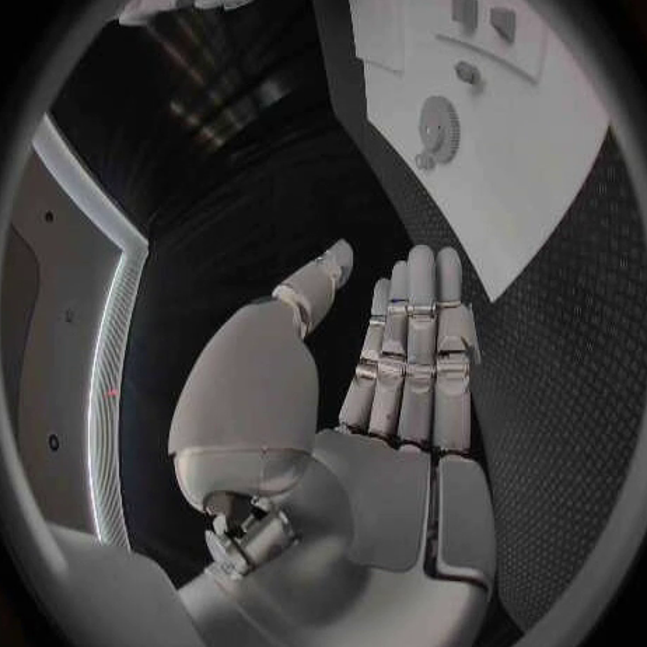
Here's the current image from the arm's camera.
sensor-to-spot at pixel (221, 156) distance	115.6 cm
farther target (the spot at pixel (231, 175), the spot at pixel (465, 248))	the spot at pixel (231, 175)
direct distance the spot at pixel (221, 156)–the spot at pixel (465, 248)	169.0 cm
